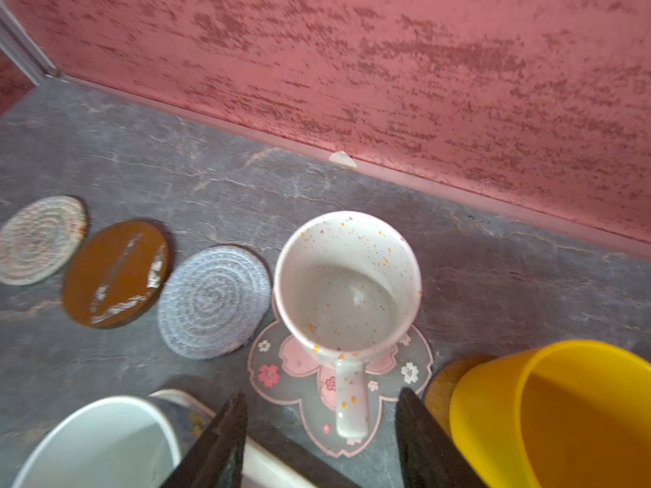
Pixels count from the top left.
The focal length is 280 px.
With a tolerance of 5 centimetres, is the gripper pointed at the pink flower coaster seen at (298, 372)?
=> No.
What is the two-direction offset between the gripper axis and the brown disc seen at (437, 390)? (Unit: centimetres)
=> 9.3 right; 10.3 down
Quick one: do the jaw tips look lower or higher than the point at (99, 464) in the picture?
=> Higher.
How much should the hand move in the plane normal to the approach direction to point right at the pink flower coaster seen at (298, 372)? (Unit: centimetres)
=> 1.7 left; 10.9 down
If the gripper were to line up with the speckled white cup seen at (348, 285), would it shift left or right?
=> right
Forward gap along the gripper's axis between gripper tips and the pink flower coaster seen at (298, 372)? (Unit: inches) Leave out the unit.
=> 4.3
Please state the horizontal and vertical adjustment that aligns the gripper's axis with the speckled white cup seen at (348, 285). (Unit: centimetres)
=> 2.9 right; 6.3 down
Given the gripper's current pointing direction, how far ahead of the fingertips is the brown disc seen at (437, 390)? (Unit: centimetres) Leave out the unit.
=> 9.0
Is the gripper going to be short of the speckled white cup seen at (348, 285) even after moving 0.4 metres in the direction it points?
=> No.
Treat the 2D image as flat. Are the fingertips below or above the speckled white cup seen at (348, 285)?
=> Below.
